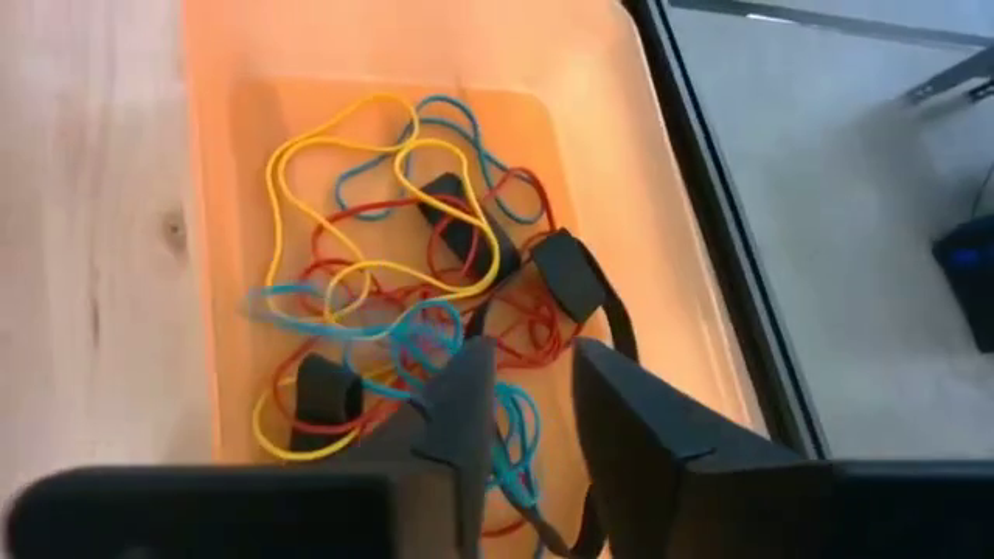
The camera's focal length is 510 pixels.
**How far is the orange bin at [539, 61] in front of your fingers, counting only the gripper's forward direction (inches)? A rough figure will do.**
8

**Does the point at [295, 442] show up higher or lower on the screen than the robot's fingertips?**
lower

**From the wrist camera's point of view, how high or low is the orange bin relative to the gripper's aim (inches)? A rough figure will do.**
up by 3

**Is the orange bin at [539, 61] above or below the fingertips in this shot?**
above

